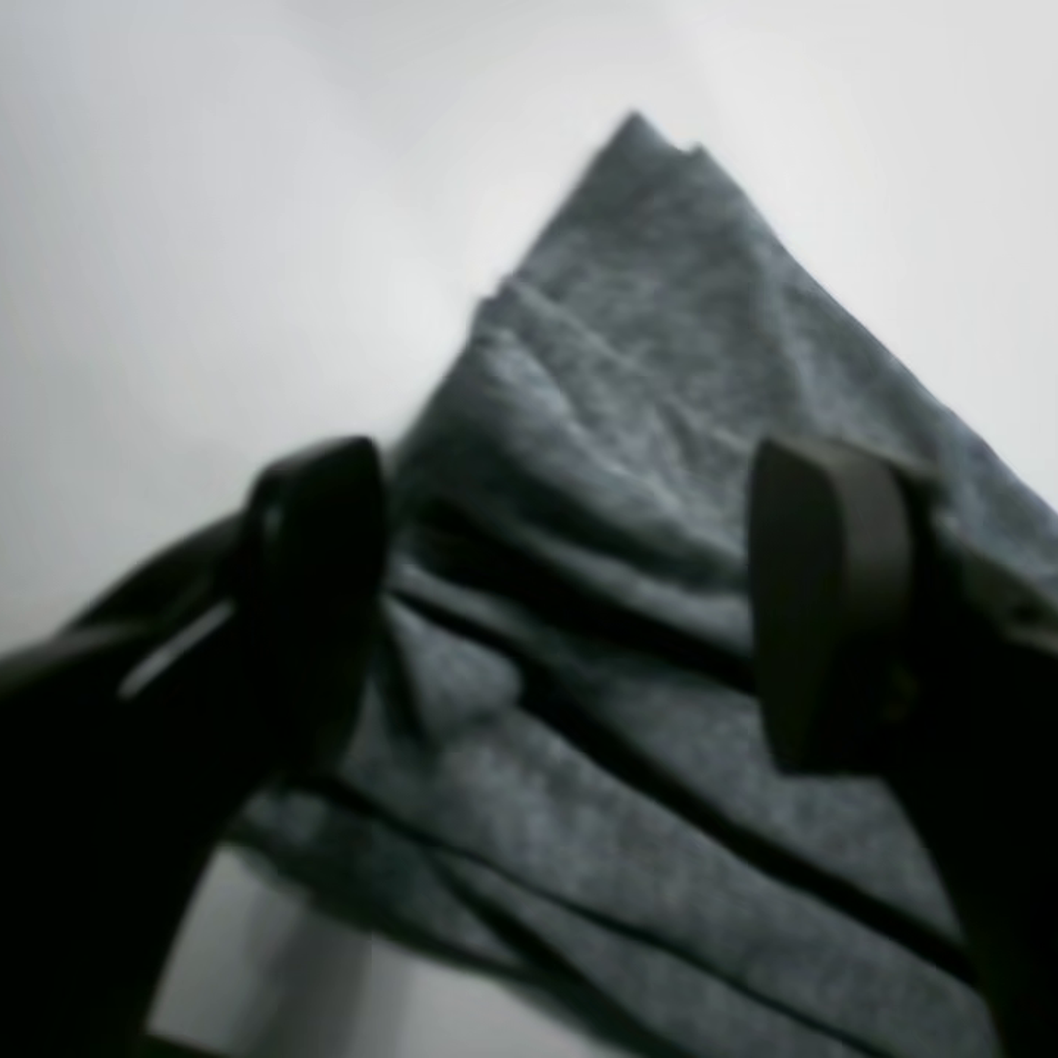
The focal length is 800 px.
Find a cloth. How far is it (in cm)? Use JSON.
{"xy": [556, 825], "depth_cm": 17.7}
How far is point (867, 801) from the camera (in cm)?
20.3
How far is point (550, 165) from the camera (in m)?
0.20
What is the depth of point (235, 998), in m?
0.15
